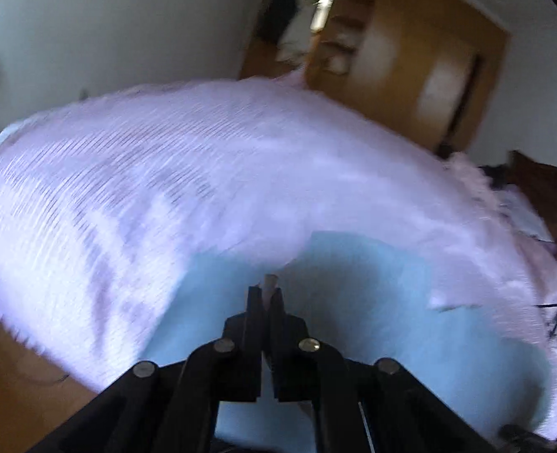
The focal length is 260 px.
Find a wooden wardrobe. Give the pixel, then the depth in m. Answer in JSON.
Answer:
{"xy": [417, 48], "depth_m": 1.955}

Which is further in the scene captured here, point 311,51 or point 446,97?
point 311,51

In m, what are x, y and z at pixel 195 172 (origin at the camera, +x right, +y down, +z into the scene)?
(-0.105, -0.070, 0.312)

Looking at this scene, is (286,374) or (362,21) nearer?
(286,374)

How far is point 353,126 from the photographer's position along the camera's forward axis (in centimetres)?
96.3

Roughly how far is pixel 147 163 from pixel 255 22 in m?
3.378

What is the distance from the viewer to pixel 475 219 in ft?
2.062

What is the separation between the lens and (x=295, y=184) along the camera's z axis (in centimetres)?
37.3

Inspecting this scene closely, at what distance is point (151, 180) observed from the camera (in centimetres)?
26.8

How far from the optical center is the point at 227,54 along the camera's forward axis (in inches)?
97.85

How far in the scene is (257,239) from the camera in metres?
0.251

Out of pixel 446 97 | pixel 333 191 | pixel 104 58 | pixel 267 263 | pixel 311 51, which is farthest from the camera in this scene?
pixel 311 51

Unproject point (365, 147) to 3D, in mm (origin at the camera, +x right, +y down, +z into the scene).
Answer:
(269, -242, 732)

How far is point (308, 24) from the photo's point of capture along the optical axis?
2228 mm

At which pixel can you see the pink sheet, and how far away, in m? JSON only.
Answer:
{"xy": [146, 177], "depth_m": 0.269}

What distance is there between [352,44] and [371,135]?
2272 mm

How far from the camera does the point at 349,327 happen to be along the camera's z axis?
21.0cm

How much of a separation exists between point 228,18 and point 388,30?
5.734ft

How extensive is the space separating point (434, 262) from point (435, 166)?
1.005 m

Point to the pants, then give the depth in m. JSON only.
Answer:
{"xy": [354, 319], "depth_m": 0.218}
